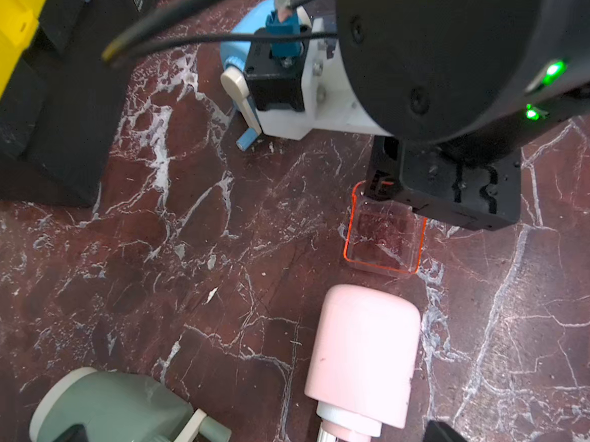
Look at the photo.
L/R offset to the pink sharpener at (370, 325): 6.2 cm to the right
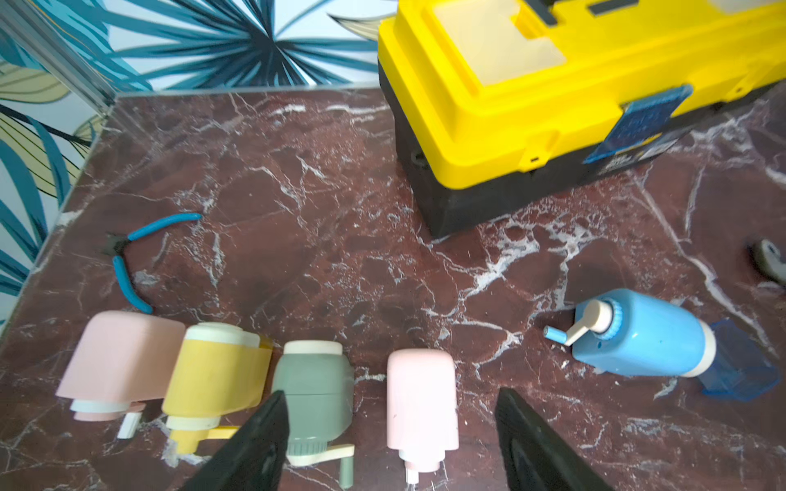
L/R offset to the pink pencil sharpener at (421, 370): 2.3 cm to the right
